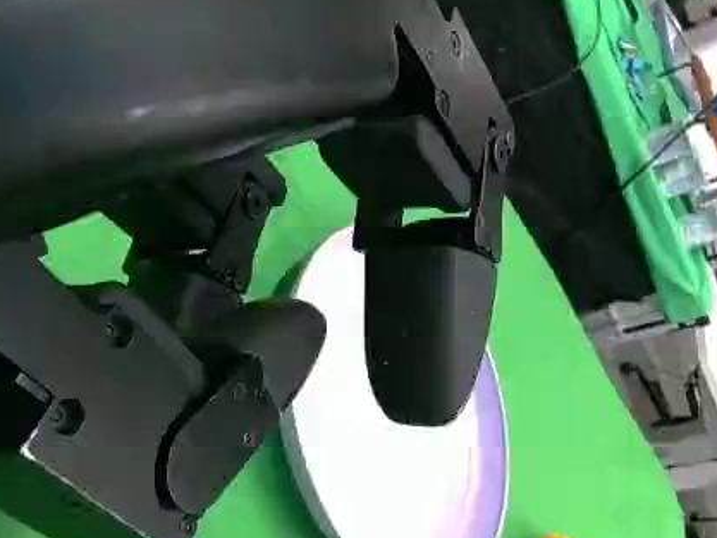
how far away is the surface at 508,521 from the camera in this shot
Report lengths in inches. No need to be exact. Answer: 17 inches
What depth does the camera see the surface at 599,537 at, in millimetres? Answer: 570 millimetres
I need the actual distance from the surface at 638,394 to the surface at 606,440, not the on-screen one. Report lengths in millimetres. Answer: 2418 millimetres
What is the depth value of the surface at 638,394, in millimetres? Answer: 2847 millimetres
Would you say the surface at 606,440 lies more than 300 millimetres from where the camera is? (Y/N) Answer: Y
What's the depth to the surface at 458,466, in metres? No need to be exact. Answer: 0.40 metres
